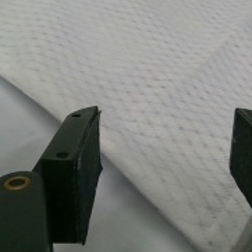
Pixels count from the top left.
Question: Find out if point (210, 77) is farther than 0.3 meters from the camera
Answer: No.

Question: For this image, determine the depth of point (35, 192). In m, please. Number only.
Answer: 0.067

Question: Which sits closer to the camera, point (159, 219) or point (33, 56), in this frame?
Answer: point (159, 219)

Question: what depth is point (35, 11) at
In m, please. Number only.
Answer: 0.184

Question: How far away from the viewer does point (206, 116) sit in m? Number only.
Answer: 0.153

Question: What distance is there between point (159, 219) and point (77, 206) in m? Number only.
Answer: 0.054

